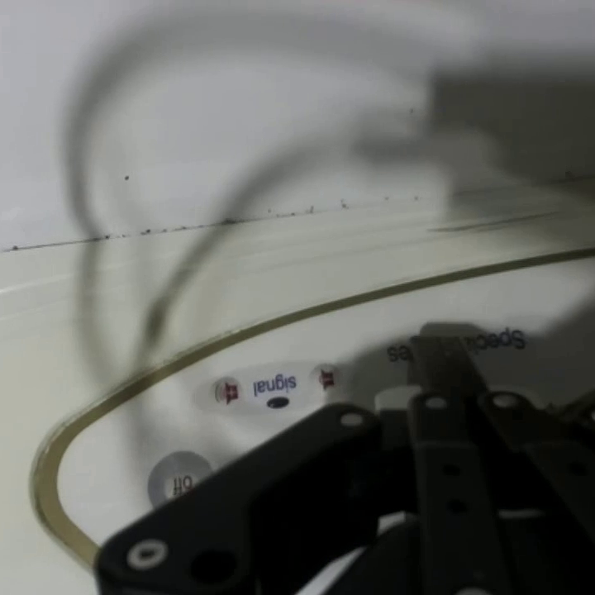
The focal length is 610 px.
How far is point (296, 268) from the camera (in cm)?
19.0
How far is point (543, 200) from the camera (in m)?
0.198
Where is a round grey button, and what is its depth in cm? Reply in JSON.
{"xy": [182, 469], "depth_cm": 16.9}
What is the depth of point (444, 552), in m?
0.077
